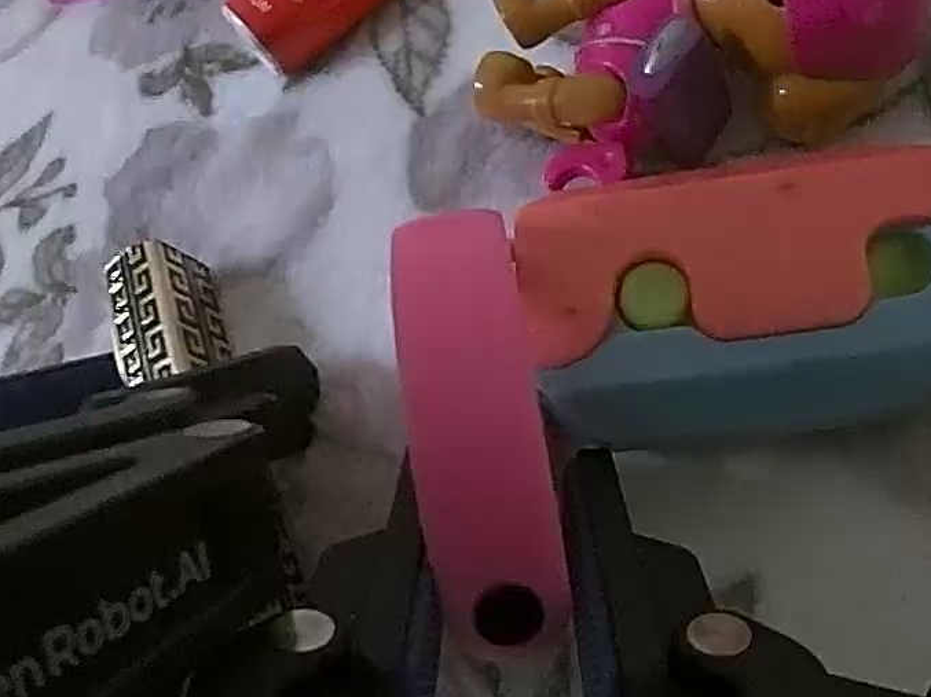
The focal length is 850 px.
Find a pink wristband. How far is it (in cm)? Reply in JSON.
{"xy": [477, 437], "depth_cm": 9.4}
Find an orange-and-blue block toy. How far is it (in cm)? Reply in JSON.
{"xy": [746, 314], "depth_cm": 11.5}
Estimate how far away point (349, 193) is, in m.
0.172
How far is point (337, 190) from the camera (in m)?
0.174
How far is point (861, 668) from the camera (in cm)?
10.6
